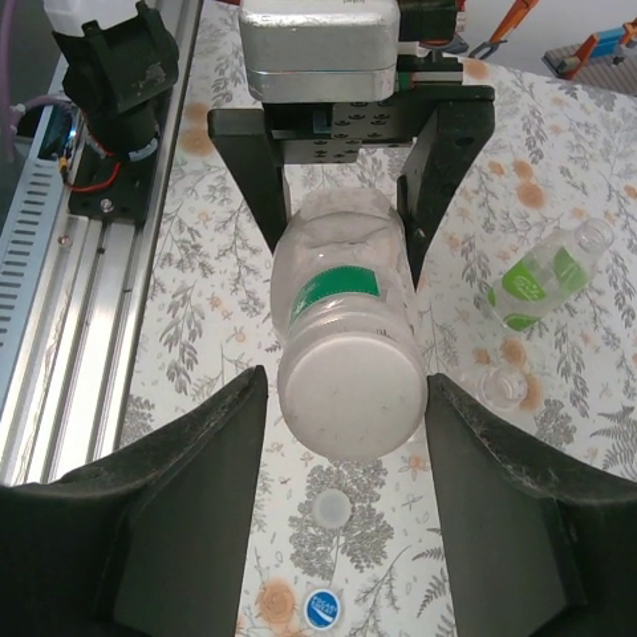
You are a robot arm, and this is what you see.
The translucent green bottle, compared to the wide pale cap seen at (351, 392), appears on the right side in the image.
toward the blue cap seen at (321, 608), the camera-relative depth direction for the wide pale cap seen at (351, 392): farther
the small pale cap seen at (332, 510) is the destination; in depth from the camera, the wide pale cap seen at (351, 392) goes farther
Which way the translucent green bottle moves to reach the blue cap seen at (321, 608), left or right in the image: left.
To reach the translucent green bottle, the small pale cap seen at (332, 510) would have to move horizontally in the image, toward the right.
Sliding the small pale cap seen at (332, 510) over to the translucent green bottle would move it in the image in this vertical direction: up.
